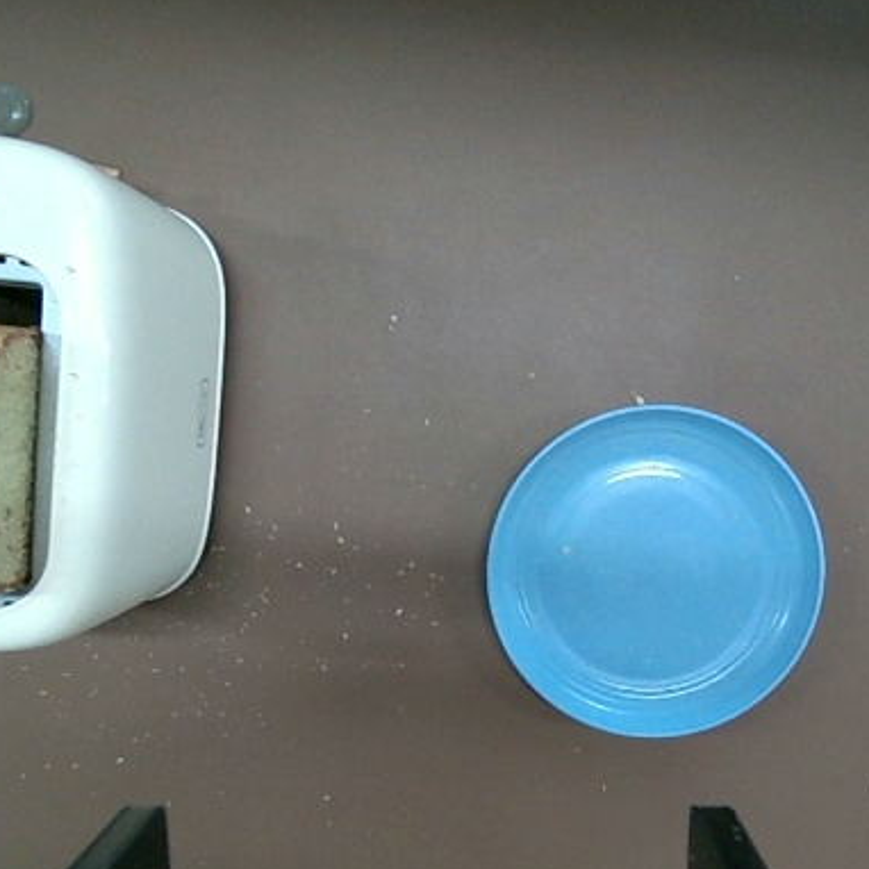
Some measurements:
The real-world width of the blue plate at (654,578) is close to 0.198 metres.
